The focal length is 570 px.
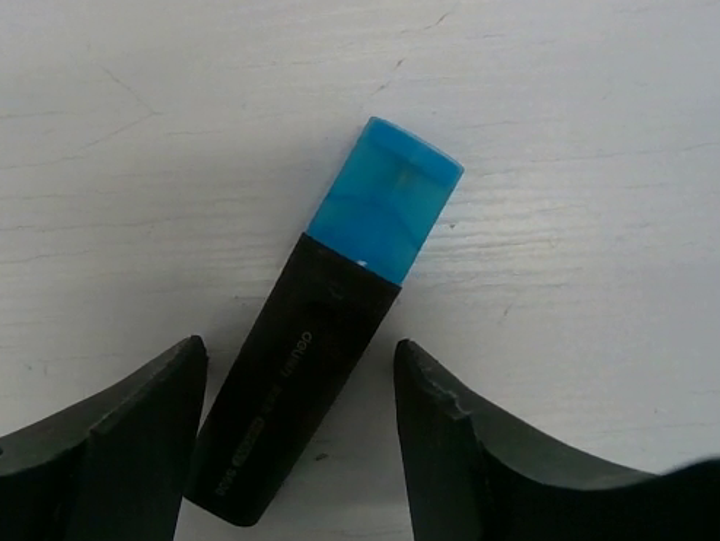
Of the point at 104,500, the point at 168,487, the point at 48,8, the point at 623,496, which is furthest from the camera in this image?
the point at 48,8

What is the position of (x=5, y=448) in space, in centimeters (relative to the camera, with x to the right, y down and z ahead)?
(-5.0, 2.5, 7.6)

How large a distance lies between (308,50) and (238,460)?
10.3cm

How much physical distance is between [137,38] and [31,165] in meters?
0.042

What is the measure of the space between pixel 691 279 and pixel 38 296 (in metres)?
0.171

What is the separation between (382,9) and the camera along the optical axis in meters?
0.146

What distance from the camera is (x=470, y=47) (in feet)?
0.483

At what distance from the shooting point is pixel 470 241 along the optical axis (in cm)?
15.0

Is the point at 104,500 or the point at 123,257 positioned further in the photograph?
the point at 123,257

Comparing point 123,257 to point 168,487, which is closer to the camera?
point 168,487

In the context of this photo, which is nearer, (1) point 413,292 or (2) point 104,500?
(2) point 104,500

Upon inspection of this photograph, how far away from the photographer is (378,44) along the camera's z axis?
0.146 meters

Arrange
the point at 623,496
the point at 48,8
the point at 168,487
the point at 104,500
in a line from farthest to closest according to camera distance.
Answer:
the point at 48,8
the point at 168,487
the point at 104,500
the point at 623,496

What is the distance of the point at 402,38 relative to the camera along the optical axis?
0.146 m

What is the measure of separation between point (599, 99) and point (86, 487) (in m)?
0.144

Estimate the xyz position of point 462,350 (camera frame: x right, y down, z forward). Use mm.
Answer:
(27, 21, 151)

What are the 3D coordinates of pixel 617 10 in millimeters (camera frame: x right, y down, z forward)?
(65, -65, 149)

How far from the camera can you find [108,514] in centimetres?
8.3

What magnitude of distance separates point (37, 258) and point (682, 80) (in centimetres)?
17.2

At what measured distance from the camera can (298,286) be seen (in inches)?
5.22

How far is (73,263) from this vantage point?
0.144 metres

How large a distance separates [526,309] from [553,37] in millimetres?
69

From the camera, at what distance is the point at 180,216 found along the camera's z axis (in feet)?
0.475
